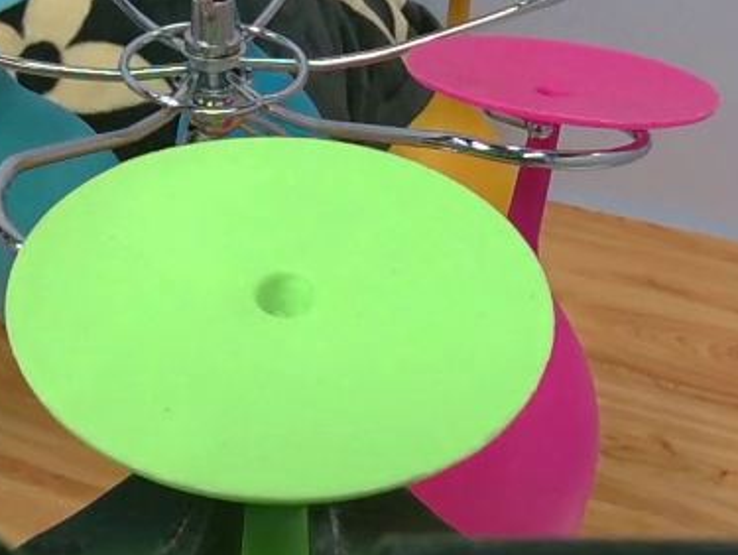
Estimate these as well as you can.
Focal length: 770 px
From the camera, the point at (662, 459) is more distant than the point at (79, 534) by 0.46 metres.
In this image, the depth of the point at (359, 174) is roughly 0.13 metres.
The distance between the lens and the point at (457, 233) is 0.12 metres.
Relative to the camera, the point at (46, 4) is deeper than the point at (494, 229) by 0.35 metres.
The point at (26, 10) has a depth from the camera of 0.47 metres.
